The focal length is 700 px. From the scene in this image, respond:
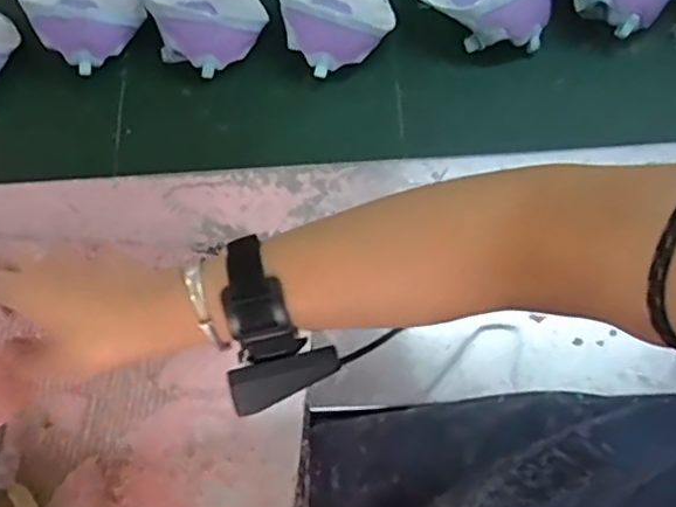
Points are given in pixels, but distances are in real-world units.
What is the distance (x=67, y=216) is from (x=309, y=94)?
0.293 meters

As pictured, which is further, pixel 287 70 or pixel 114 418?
pixel 287 70

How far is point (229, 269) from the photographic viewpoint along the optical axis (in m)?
0.420

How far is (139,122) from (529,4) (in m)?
0.446

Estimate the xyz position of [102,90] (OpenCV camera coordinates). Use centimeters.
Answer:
(-27.3, -18.9, 78.0)

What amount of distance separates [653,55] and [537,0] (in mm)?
155

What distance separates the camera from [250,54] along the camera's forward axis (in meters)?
0.789

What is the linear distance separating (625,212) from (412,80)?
472mm

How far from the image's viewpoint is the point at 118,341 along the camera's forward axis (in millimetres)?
419

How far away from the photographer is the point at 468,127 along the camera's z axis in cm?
80.0

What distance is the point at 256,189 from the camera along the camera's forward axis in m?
0.703

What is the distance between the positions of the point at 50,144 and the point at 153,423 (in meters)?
0.341

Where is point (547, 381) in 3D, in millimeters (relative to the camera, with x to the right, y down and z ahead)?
(174, 106, 614)

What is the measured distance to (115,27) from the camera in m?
0.769

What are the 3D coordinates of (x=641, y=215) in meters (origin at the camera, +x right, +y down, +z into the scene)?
(0.142, -0.019, 0.344)

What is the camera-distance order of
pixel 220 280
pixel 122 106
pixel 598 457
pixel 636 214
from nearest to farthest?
pixel 636 214, pixel 220 280, pixel 598 457, pixel 122 106

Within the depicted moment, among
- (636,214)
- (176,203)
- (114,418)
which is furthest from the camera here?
(176,203)

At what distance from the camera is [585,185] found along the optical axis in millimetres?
376

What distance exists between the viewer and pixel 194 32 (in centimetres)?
74.9

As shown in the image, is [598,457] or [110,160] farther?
[110,160]

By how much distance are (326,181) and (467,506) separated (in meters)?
0.350

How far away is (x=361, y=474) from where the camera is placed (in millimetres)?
614

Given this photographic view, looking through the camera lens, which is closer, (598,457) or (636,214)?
(636,214)
